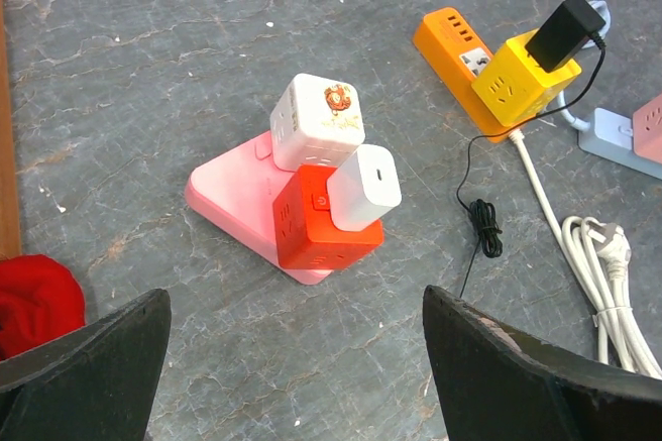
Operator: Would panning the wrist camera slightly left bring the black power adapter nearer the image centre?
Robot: No.
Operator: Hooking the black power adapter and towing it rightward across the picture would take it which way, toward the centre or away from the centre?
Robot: Away from the centre.
